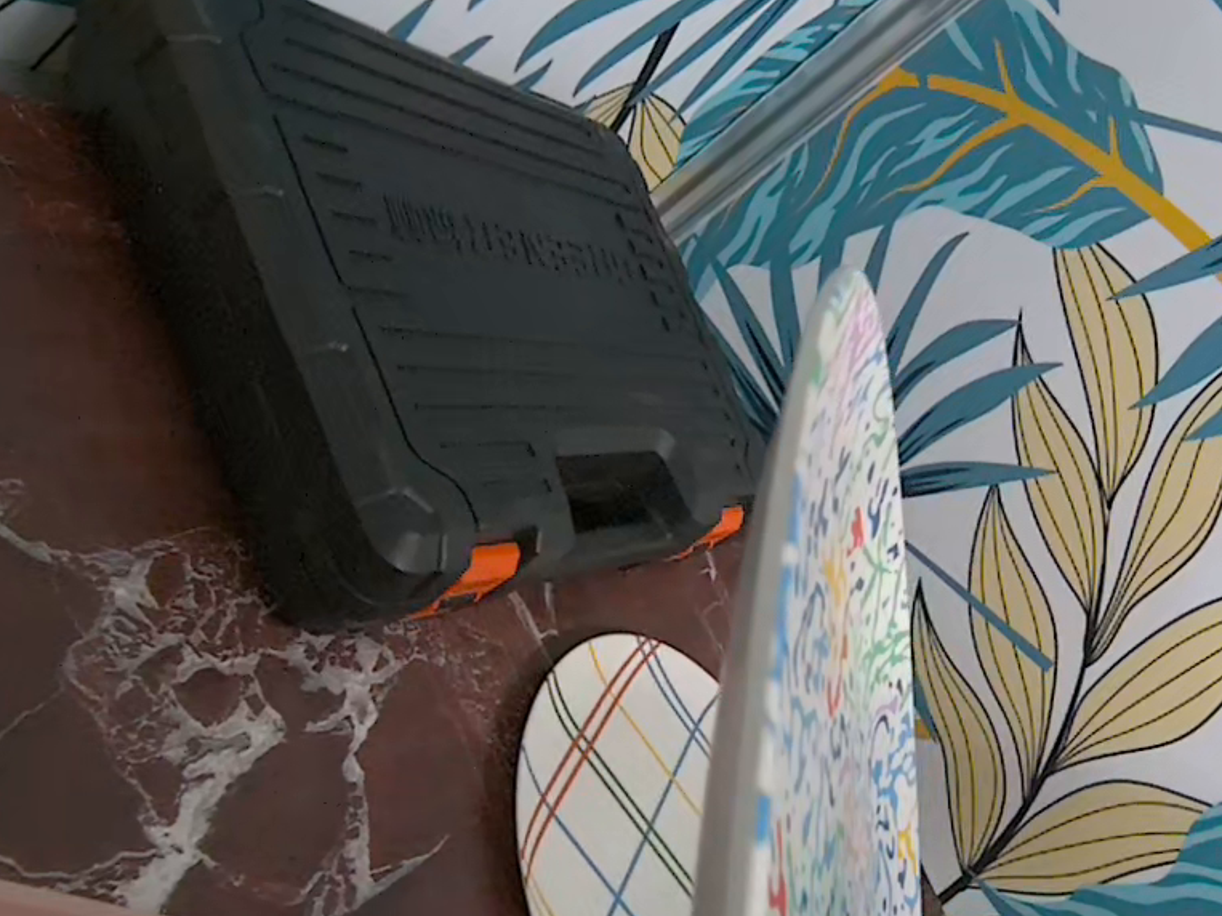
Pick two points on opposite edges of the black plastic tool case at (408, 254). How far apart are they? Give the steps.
Real size: about 27.3 cm
Edges: (308, 0), (535, 573)
Apparent size = sqrt((535 - 308)^2 + (573 - 0)^2) = 616 px
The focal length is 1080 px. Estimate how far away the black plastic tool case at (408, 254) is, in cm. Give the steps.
Depth = focal length * real size / apparent size = 1080 * 27.3 / 616 = 47.9 cm
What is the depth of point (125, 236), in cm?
46.2
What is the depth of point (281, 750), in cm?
42.1
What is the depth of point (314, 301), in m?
0.423
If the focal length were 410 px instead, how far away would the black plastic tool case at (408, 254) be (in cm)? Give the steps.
Depth = focal length * real size / apparent size = 410 * 27.3 / 616 = 18.2 cm
